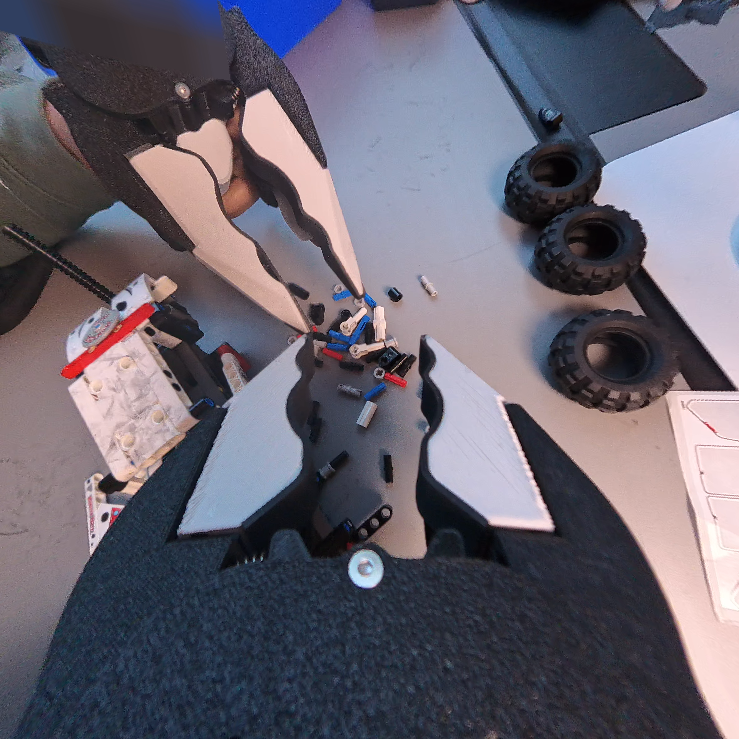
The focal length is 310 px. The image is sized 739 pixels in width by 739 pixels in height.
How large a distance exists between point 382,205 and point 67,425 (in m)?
0.307

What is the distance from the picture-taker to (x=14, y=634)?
202 mm

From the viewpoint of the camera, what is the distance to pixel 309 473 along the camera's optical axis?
0.075 m

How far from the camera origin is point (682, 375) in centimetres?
17.1

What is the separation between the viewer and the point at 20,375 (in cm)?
27.4

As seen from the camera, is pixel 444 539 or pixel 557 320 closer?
pixel 444 539

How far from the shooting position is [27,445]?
9.80 inches

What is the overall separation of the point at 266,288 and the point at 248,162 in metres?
0.063

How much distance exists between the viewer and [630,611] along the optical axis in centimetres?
5.0

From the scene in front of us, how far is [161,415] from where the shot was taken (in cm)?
13.4

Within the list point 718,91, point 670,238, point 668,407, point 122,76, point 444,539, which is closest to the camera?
point 444,539

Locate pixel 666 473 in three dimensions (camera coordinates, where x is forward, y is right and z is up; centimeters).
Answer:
(15.9, 15.2, -5.3)

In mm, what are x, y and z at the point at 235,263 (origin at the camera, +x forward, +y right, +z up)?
(144, -62, 49)

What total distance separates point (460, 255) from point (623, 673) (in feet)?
0.725

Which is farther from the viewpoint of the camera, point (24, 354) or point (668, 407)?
point (24, 354)

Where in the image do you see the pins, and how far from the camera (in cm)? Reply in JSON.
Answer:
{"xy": [360, 344], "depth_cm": 21.6}

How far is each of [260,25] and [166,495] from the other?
0.442 m

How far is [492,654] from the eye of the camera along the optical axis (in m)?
0.043
